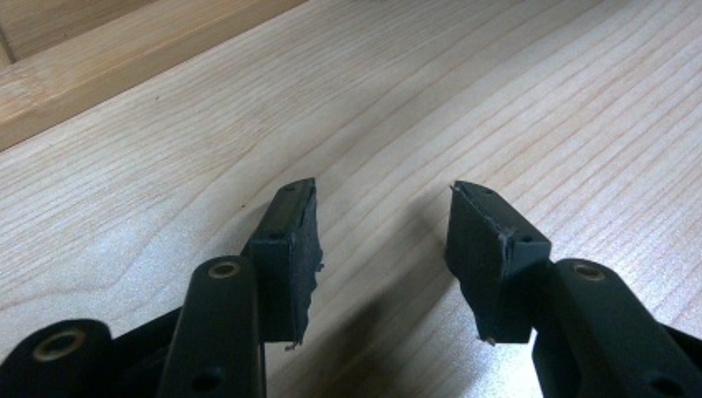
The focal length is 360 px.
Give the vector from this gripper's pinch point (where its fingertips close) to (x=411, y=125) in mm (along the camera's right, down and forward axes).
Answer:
(11, -33, 12)

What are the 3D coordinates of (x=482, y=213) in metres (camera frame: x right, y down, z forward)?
(0.028, 0.003, 0.078)

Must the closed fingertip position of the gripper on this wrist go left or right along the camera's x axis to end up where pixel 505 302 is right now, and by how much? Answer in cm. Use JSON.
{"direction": "right", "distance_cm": 2.2}

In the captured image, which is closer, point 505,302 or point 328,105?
point 505,302

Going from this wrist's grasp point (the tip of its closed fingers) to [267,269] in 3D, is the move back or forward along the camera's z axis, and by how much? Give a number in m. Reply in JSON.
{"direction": "back", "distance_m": 0.042}

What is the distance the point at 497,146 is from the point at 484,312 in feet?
0.214

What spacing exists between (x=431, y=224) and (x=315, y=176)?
40 millimetres

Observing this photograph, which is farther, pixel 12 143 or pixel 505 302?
pixel 12 143

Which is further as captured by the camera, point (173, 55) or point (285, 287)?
point (173, 55)

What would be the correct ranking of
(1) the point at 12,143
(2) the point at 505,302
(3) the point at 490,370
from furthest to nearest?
1. (1) the point at 12,143
2. (3) the point at 490,370
3. (2) the point at 505,302

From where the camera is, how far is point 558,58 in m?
0.136

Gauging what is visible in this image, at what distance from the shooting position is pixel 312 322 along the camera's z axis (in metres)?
0.103

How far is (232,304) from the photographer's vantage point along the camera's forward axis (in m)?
0.061

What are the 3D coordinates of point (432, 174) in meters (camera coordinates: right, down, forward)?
(0.027, -0.008, 0.119)

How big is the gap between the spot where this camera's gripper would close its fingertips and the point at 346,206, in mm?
12

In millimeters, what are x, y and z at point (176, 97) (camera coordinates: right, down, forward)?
(-63, -37, 128)

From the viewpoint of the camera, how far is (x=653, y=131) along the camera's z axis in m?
0.126

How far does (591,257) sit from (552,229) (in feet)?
0.046

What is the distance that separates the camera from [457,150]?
122mm

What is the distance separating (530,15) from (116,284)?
17.7 cm

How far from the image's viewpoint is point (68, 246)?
0.109 m

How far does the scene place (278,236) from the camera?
0.072 meters

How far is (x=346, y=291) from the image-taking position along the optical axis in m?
0.106

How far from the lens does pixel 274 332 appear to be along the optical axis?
0.244 feet

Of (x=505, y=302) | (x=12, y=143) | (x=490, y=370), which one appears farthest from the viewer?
(x=12, y=143)

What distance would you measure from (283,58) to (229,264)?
0.300ft
